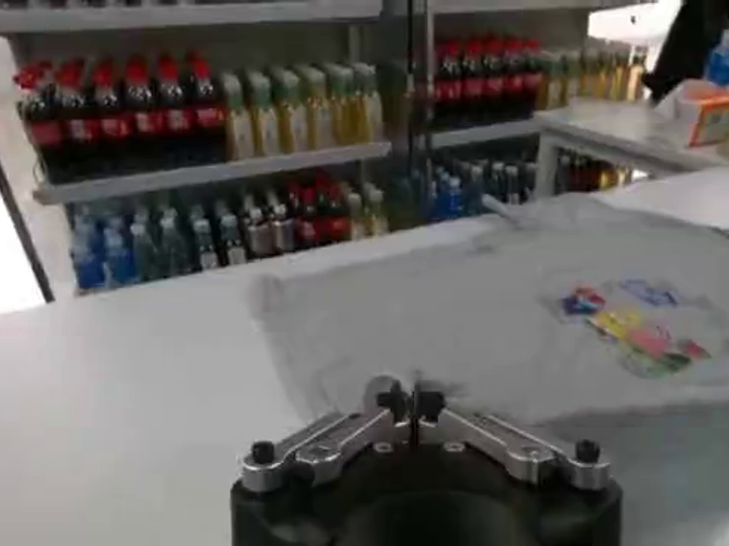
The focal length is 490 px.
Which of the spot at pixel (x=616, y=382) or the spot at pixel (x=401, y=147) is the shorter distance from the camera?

the spot at pixel (x=616, y=382)

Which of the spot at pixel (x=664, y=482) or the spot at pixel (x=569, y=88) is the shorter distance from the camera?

the spot at pixel (x=664, y=482)

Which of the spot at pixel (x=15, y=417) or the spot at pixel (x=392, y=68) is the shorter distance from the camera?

the spot at pixel (x=15, y=417)

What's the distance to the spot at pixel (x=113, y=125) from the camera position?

roughly 114.8 cm

